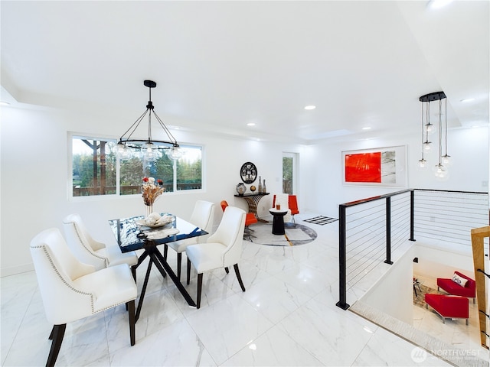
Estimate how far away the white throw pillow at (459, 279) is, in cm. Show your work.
Edges: (453, 274), (467, 283)
Physical size ≈ 34.2 cm
Apparent size = sqrt((467 - 453)^2 + (283 - 274)^2) = 17 px
Focal length ≈ 200 px
Depth = focal length * physical size / apparent size = 200 * 34.2 / 17 = 402.4 cm
